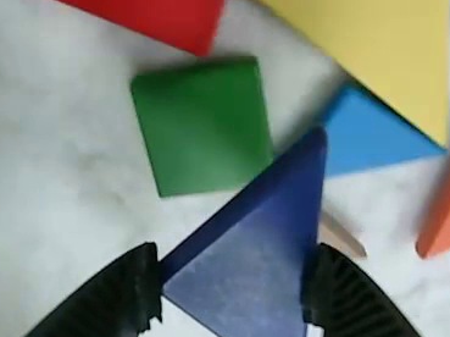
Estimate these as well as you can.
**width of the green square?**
0.033 meters

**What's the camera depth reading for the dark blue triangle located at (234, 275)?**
0.124 meters

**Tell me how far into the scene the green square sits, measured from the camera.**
0.146 meters

